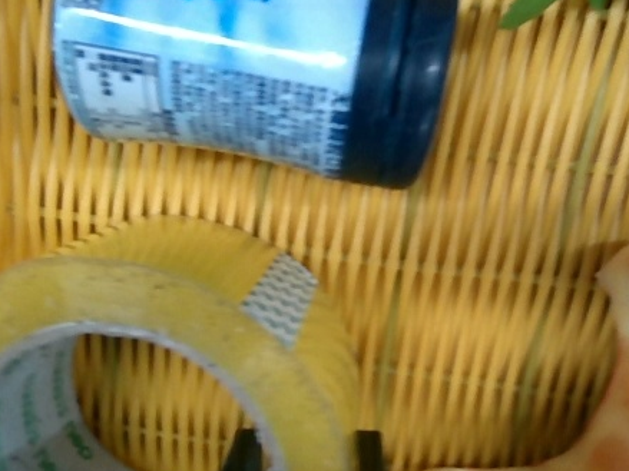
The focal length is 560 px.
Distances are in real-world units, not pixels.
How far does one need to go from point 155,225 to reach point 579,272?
123mm

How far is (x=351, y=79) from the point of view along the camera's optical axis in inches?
4.33

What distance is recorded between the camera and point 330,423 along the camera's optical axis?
0.121 meters

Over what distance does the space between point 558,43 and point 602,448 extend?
0.113 m

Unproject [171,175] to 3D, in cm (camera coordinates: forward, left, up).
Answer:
(17.0, 4.3, 1.8)

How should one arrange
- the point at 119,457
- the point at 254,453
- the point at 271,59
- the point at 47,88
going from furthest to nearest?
the point at 119,457 → the point at 47,88 → the point at 254,453 → the point at 271,59

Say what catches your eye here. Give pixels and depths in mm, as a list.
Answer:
- jar [242, 53]: 112 mm

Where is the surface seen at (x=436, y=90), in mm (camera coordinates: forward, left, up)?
(113, -25, 29)

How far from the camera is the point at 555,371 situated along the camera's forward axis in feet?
0.551

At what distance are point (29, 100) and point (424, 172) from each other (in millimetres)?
119

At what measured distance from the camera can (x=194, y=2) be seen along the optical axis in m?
0.112

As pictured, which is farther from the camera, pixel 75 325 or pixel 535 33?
pixel 535 33

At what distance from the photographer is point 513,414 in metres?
0.171

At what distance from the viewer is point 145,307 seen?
114mm

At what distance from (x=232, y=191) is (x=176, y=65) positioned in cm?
5.8

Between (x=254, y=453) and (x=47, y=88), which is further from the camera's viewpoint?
(x=47, y=88)

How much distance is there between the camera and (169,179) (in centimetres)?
17.0

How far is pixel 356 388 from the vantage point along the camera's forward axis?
0.534 ft
